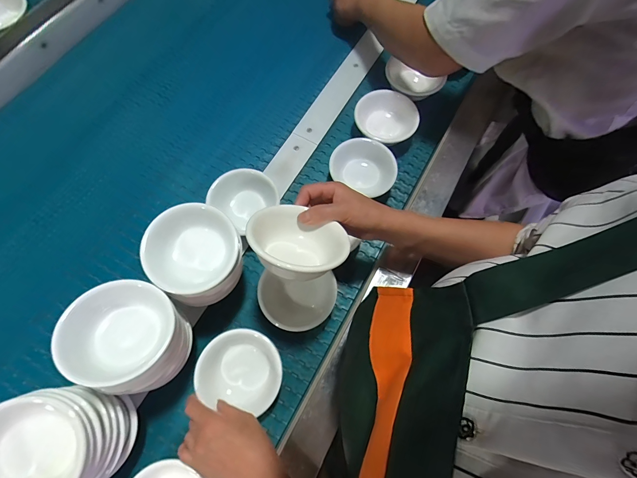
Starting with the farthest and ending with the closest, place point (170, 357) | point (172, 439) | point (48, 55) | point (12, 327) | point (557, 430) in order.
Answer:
point (48, 55), point (12, 327), point (172, 439), point (170, 357), point (557, 430)

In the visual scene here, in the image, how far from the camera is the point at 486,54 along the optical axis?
0.450 m

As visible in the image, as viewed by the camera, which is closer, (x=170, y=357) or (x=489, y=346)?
(x=489, y=346)

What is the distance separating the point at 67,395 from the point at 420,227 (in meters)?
0.431

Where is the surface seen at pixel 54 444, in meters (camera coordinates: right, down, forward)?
(-0.275, 0.215, 0.326)

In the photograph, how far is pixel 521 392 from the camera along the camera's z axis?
182 millimetres

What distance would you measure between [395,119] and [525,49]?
204mm

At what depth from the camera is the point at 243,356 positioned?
17.51 inches

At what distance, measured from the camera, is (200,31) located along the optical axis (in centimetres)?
68.3

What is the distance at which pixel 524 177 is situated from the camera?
62.5cm

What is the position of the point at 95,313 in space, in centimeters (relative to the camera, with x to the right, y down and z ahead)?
(-24.2, 8.1, 33.8)

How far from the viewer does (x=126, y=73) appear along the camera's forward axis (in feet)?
2.052

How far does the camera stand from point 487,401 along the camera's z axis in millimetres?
193

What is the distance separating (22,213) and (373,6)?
69.8cm

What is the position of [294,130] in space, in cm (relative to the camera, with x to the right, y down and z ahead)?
(-4.6, -20.5, 58.6)

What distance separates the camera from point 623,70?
41.1cm

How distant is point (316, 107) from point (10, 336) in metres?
0.615

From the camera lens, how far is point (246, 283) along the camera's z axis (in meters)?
0.491

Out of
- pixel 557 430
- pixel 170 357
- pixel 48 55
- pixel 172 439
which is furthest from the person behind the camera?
pixel 48 55

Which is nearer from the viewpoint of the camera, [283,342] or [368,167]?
[283,342]

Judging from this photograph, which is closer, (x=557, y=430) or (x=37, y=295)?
(x=557, y=430)

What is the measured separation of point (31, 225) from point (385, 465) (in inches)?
24.75

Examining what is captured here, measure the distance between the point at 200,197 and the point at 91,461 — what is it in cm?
37.4
